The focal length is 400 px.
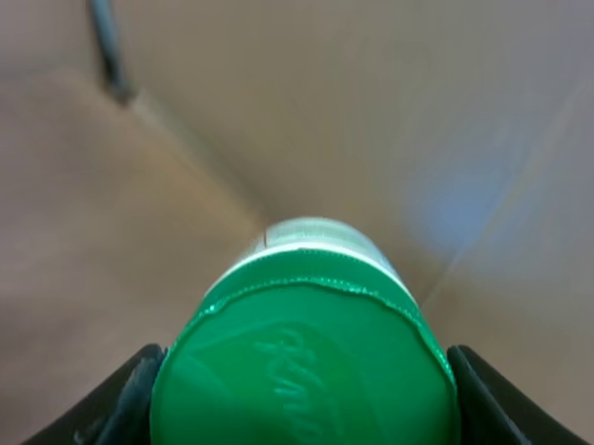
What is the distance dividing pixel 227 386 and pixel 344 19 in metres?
0.345

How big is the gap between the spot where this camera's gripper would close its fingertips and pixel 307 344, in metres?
0.024

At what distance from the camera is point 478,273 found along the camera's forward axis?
37.9 centimetres

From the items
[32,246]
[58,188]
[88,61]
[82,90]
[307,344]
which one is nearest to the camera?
[307,344]

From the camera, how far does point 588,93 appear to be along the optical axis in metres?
0.240

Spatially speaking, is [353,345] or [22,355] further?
[22,355]

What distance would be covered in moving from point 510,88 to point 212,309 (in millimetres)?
280

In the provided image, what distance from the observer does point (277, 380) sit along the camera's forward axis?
7.5 centimetres

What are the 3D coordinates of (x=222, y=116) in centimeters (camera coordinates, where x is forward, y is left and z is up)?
(57.9, 10.6, 15.1)

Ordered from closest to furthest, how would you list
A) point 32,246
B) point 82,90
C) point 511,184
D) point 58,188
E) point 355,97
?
point 511,184 < point 355,97 < point 32,246 < point 58,188 < point 82,90

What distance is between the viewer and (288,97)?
0.452 metres

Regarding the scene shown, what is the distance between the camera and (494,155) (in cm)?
30.7

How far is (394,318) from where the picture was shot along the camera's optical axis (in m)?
0.075

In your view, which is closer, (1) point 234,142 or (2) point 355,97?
(2) point 355,97

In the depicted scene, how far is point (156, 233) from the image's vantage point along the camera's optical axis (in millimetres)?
507

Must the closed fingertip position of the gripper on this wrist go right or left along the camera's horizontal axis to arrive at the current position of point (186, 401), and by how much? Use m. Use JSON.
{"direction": "left", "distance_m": 0.026}

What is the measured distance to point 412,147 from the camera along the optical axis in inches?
14.23

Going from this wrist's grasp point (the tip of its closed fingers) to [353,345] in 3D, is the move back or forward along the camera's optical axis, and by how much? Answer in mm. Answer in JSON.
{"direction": "back", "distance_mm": 20}

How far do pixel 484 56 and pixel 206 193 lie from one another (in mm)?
389

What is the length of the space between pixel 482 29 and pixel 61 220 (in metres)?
0.497

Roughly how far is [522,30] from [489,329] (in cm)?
28.9

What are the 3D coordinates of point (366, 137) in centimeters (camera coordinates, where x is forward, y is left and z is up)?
(39.7, -7.0, 8.5)

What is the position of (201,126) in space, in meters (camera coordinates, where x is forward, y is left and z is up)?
(0.635, 0.149, 0.150)

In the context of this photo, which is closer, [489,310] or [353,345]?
[353,345]

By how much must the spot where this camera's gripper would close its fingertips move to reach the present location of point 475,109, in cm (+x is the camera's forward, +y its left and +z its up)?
(20.4, -13.2, 12.1)

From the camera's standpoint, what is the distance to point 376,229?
1.498ft
